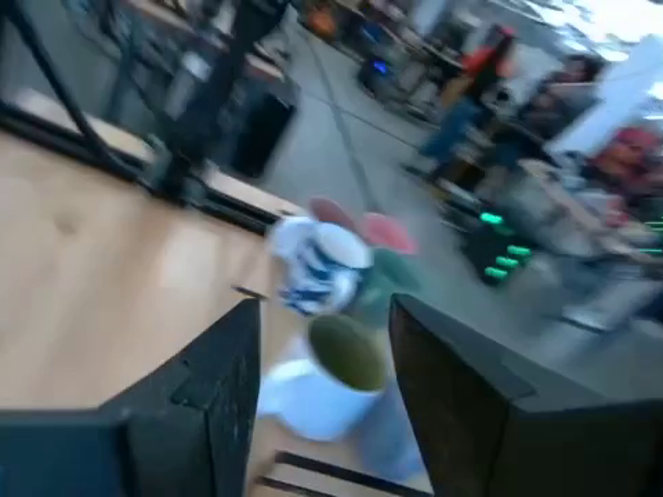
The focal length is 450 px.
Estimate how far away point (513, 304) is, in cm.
358.4
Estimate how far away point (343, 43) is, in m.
5.918
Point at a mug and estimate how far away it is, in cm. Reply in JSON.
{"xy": [322, 387], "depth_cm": 40.7}
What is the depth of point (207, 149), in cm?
84.4
